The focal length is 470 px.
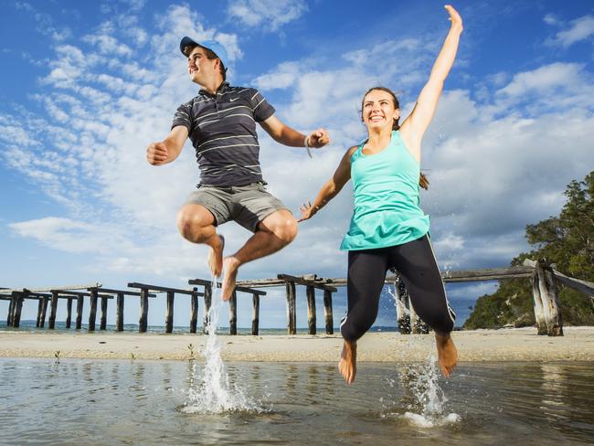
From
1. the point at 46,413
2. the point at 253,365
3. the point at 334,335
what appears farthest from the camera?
the point at 334,335

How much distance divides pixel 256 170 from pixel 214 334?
5.58ft

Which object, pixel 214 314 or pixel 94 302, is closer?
pixel 214 314

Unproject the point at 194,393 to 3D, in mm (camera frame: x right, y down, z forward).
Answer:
(-907, 1504, 4129)

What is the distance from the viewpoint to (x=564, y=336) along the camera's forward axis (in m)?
11.5

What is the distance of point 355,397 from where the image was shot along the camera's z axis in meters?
3.80

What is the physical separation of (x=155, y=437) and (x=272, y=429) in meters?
0.65

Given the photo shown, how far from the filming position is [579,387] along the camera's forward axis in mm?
4188

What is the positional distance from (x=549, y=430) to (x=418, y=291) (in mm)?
1056

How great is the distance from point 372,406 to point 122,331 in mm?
29098

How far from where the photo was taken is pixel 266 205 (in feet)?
11.8

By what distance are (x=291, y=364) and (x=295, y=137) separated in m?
4.12

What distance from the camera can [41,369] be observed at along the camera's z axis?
19.3 feet

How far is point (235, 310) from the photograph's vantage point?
24.3 m

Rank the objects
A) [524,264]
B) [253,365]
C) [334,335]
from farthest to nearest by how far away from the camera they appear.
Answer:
[334,335], [524,264], [253,365]

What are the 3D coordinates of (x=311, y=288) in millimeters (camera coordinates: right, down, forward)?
(629, 2899, 20766)

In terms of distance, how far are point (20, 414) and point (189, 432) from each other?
1314mm

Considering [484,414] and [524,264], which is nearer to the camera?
[484,414]

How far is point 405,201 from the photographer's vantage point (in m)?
3.17

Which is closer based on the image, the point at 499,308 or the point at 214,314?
the point at 214,314

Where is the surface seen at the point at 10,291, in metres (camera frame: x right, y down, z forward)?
(-19.46, 4.63, 31.80)

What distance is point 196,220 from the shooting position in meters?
3.44

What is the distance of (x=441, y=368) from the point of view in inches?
135
